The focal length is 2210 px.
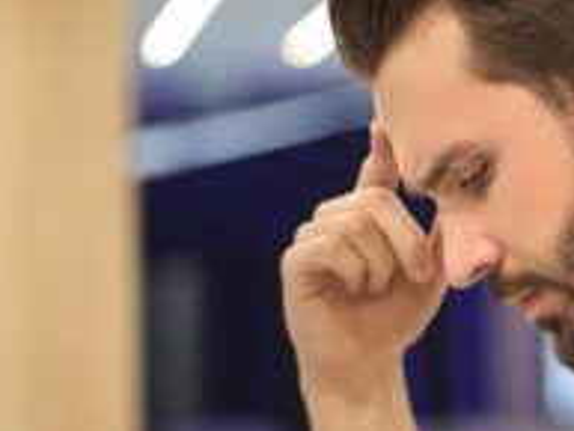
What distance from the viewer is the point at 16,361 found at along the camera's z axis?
441cm

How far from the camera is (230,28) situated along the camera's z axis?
9.09m

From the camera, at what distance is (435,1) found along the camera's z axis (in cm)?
148

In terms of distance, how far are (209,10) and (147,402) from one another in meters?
4.34

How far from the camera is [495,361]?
11.1 metres

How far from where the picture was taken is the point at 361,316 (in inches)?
66.1

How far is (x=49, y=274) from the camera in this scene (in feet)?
14.4

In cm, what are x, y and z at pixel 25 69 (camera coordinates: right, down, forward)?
(-50, -28, 438)

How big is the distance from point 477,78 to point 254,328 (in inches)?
431

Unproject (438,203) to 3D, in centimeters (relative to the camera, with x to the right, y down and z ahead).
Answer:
(11, -1, 154)

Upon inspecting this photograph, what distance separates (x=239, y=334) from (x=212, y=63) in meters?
1.67

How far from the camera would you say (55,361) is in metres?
4.40

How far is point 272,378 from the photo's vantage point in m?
12.2

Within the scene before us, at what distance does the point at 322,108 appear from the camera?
1237cm

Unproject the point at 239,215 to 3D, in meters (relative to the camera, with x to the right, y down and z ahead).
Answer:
(-0.27, 0.00, 12.64)

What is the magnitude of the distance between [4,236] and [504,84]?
3.02m

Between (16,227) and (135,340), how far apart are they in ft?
1.05

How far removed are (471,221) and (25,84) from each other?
295 centimetres
